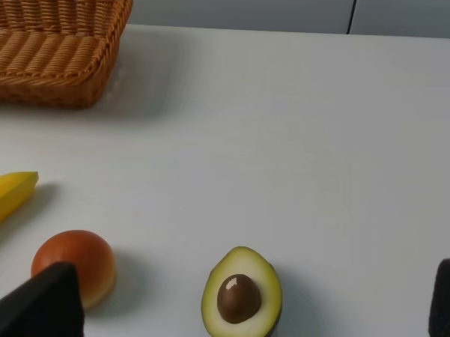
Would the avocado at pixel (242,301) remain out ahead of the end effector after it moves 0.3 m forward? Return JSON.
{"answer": false}
